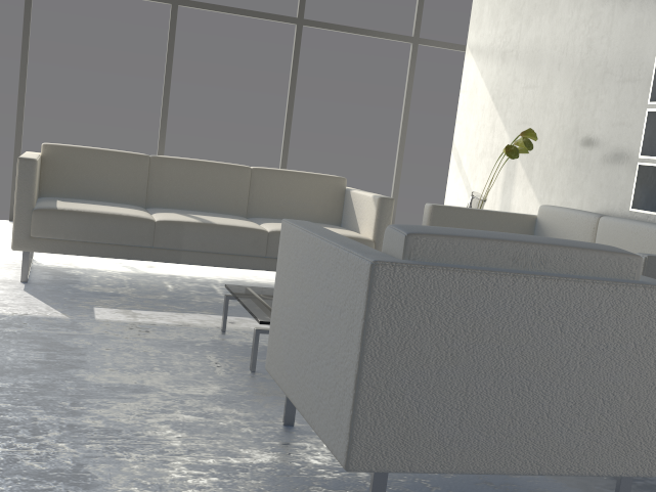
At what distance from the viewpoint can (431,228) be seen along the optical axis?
1944 millimetres

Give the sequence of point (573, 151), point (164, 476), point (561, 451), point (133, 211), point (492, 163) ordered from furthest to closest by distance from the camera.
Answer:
point (492, 163), point (573, 151), point (133, 211), point (164, 476), point (561, 451)

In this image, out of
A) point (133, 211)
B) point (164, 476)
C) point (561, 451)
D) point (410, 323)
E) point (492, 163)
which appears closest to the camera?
point (410, 323)

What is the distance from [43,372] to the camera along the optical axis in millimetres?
2833

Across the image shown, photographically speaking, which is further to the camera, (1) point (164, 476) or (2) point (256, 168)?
(2) point (256, 168)

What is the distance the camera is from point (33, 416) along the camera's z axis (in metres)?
2.41

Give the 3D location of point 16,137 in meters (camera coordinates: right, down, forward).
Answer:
(-2.26, -0.79, 6.61)

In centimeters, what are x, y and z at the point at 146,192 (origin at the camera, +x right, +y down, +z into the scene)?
(-100, -29, 501)

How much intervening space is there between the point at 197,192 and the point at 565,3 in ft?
7.59

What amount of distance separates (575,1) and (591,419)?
3.60 meters

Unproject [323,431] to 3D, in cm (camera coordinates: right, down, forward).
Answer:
(-1, 41, 199)

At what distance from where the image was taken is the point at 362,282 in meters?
1.82

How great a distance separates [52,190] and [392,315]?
3.47 metres

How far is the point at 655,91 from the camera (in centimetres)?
431

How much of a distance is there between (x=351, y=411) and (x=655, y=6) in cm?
327

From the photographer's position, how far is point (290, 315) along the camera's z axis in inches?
92.8

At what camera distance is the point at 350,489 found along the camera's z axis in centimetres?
216

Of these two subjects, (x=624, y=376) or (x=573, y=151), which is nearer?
(x=624, y=376)

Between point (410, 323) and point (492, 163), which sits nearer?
point (410, 323)

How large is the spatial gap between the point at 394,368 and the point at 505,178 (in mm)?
3984

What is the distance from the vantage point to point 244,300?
3483mm

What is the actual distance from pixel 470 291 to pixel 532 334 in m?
0.18

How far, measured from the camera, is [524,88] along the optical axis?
5503 millimetres
